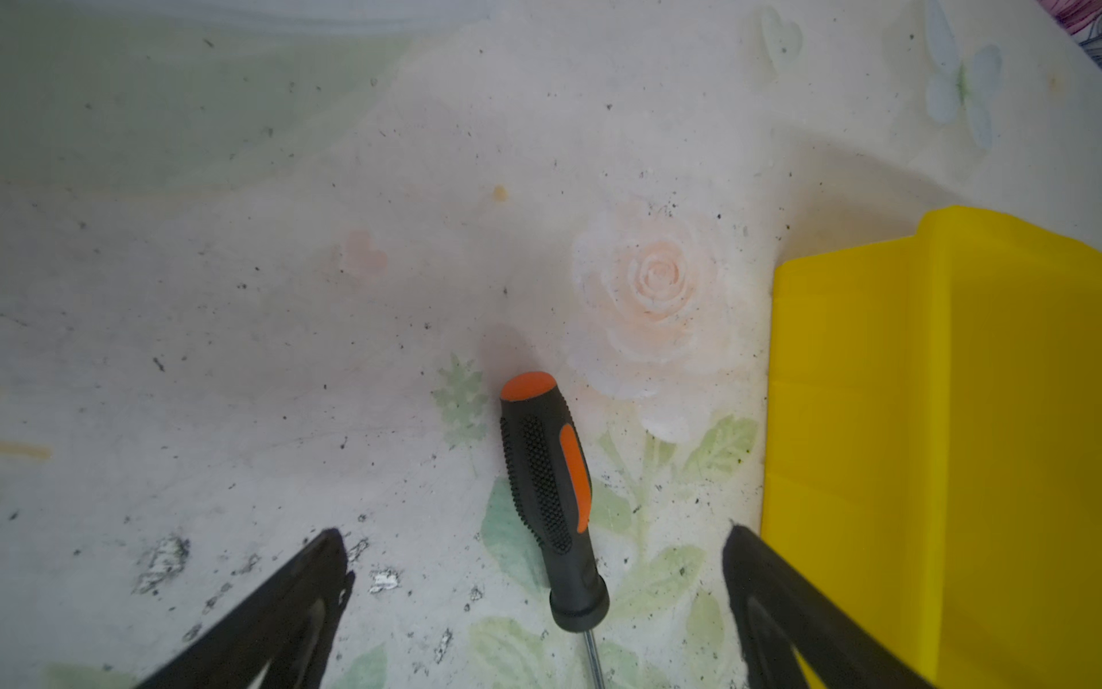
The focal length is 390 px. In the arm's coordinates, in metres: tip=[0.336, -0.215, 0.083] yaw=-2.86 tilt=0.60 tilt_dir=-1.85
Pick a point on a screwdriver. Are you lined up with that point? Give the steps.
Screwdriver: pixel (546, 471)
Going straight down, the gripper lands at: (478, 472)
Offset right in the picture ≈ 0.019 m
Offset up in the picture ≈ 0.006 m
Picture right, in the arm's axes = (cos(yaw), sin(yaw)) = (cos(-2.86), sin(-2.86)) = (-0.961, -0.278)
Picture up, in the arm's axes = (-sin(yaw), cos(yaw)) = (0.278, -0.961)
Move = offset right × picture right + offset up × picture up = 0.019 × (-0.961, -0.278) + 0.006 × (0.278, -0.961) = (-0.017, -0.011) m
Target = tip + move = (0.336, -0.215) + (-0.017, -0.011) = (0.319, -0.226) m
Length of the move = √((-0.017)² + (-0.011)²) = 0.02025 m
Lined up (within 0.02 m)? 0.02025 ≥ 0.02, so no
